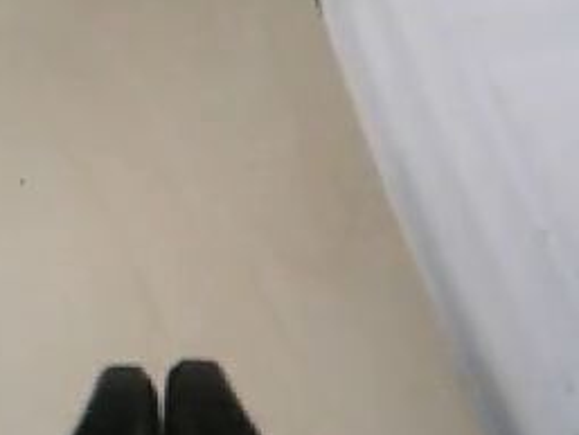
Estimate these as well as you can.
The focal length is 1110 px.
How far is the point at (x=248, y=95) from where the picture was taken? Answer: around 24.3cm
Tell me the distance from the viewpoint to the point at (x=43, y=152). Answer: around 24.4cm
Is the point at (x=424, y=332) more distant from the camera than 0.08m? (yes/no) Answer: yes
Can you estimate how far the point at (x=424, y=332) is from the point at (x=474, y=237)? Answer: around 6.9cm
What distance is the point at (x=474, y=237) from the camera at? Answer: around 13.7cm
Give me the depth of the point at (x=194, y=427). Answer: around 10.1cm
